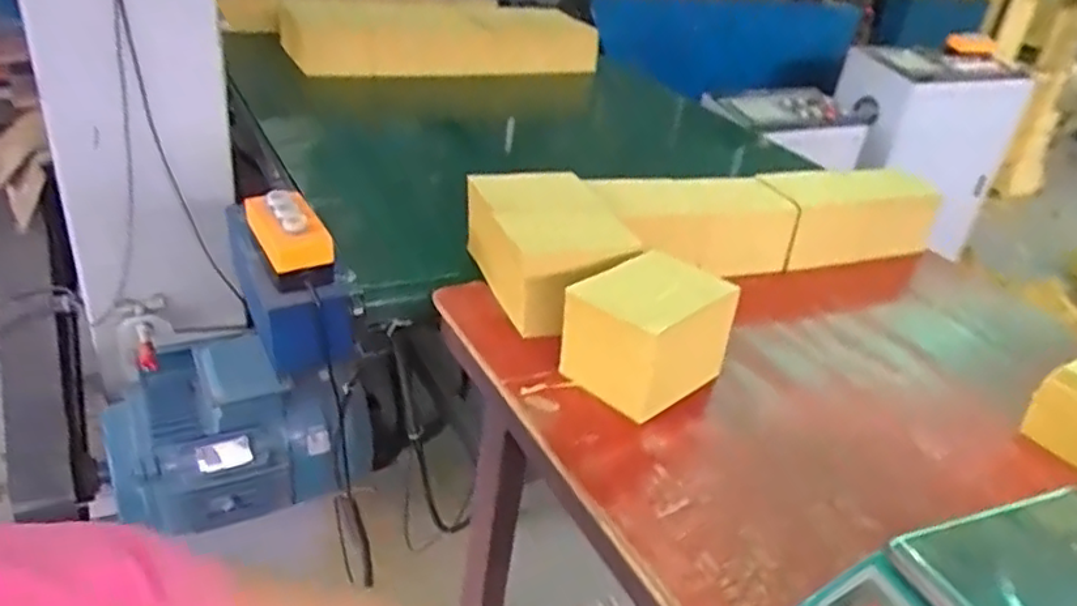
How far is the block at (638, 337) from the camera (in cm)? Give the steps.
Edges: (561, 333), (730, 333)
Physical span ≈ 20.3 cm
Span in pixels = 730 - 561 = 169 px
Focal length ≈ 780 px
Distance from the camera = focal length * physical span / span in pixels = 780 * 20.3 / 169 = 93.7 cm
